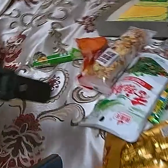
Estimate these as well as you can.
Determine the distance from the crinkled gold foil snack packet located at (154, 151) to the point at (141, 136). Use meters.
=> About 0.024m
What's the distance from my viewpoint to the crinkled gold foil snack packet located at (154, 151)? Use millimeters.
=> About 210mm
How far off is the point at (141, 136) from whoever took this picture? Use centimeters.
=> About 22.9cm
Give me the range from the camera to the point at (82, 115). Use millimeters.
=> About 294mm
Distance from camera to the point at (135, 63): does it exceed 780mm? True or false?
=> False
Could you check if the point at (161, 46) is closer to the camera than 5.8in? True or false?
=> False
